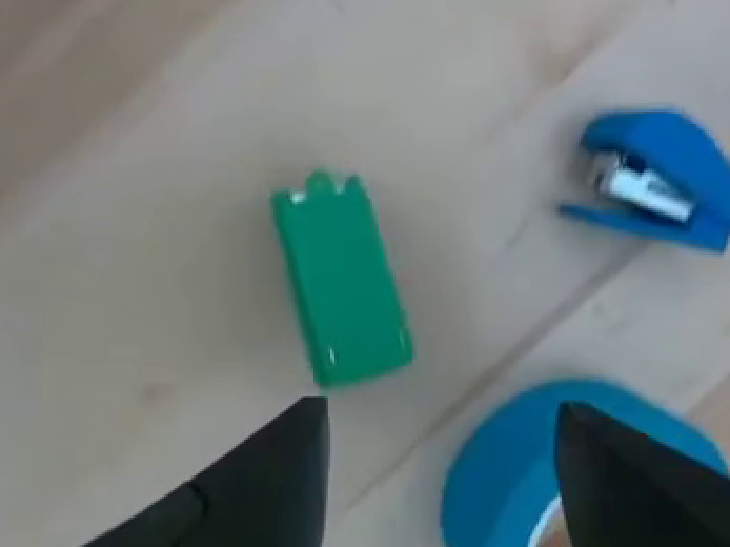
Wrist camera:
In the camera image, the small green plastic stapler block seen at (352, 318) is absent from which side of the blue tape roll: left or right?
Answer:
right
Suppose the small green plastic stapler block seen at (352, 318) stays put and the blue tape roll gets nudged toward it. Seen from the camera, does the blue tape roll slide left or right?
Answer:
left
